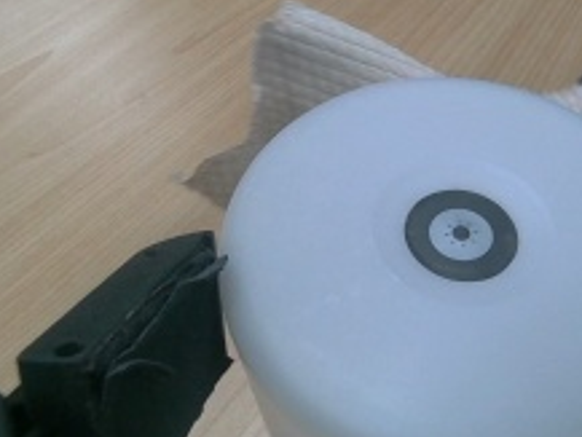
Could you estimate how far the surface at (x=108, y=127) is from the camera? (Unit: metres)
0.292 m.
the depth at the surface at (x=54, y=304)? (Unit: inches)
9.3 in.
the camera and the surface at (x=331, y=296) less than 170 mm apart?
Yes.
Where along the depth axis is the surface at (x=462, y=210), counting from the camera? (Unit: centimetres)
8.3 cm.
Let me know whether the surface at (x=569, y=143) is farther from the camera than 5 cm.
Yes.
